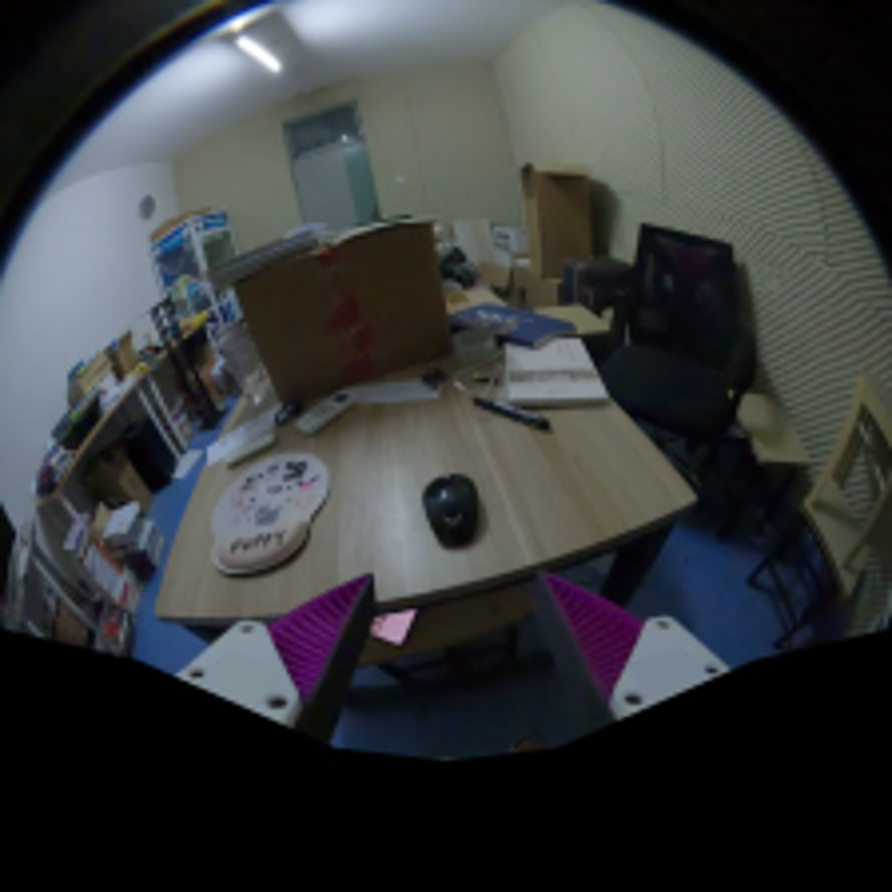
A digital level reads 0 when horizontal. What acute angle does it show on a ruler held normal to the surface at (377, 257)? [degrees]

1

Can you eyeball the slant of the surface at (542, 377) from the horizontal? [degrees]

1

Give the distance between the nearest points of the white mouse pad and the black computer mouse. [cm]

15.9

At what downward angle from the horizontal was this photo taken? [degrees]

39

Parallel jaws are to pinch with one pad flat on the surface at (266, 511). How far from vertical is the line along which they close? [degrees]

1

